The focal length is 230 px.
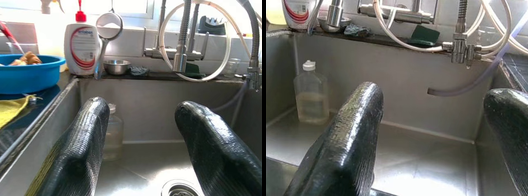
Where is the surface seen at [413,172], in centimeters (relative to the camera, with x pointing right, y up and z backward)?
(3.6, -15.7, -48.7)

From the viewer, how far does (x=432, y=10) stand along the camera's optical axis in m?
0.508

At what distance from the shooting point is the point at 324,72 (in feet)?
2.038

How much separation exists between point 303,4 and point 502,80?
0.506 m

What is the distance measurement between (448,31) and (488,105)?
48.8 centimetres

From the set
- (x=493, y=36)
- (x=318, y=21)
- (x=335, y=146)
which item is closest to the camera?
(x=335, y=146)

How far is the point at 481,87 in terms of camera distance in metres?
0.508

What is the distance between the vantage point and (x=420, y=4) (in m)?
0.503

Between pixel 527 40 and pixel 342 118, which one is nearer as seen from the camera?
pixel 342 118

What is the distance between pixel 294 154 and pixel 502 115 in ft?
1.687

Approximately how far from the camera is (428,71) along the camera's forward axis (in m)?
0.534

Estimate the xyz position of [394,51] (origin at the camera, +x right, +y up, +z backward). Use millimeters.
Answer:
(-6, 114, -540)

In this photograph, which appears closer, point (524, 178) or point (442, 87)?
point (524, 178)

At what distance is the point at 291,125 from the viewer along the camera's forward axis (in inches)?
23.42

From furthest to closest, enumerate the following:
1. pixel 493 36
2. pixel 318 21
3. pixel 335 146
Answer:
pixel 318 21 > pixel 493 36 > pixel 335 146

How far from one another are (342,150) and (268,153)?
52.9 cm

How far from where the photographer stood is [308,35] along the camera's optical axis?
588 millimetres

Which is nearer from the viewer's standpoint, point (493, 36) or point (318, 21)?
point (493, 36)

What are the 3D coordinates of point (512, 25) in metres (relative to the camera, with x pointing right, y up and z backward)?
(0.258, 0.162, -0.481)

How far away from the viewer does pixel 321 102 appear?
588mm

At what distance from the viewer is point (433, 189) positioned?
447 mm

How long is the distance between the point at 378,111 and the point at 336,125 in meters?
0.024

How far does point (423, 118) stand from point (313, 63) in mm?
309
